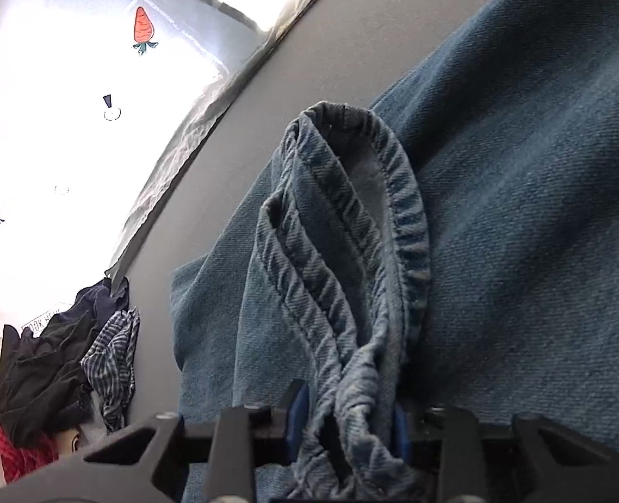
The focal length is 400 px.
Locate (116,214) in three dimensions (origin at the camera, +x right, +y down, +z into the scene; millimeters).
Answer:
(-392, -80, 747)

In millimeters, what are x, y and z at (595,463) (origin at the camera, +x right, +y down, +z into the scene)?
(58, 43, 58)

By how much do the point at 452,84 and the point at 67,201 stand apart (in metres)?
0.755

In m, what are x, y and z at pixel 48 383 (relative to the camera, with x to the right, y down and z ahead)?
(-0.432, 0.201, 0.526)

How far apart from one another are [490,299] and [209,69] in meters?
0.540

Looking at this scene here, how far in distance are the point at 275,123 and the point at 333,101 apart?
9.3cm

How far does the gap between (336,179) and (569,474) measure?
0.132 m

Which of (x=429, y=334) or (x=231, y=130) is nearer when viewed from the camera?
(x=429, y=334)

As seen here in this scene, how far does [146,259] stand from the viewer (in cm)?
67.8

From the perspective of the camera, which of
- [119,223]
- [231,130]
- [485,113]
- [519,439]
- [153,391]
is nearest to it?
[519,439]

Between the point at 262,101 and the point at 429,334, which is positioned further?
the point at 262,101

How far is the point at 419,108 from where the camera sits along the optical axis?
173mm

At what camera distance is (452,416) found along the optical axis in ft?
0.277

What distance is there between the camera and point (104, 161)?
2.074ft

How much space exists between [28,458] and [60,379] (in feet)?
0.510

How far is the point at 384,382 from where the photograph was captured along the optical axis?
0.111 metres

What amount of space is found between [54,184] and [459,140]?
2.403 feet

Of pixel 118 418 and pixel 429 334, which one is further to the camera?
pixel 118 418

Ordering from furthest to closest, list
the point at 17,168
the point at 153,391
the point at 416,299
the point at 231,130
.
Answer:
the point at 17,168 > the point at 231,130 > the point at 153,391 > the point at 416,299

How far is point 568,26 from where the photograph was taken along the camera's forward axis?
125mm

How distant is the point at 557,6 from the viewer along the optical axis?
124 mm

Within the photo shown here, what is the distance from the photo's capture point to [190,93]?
1.862ft

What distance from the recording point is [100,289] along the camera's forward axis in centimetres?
72.2
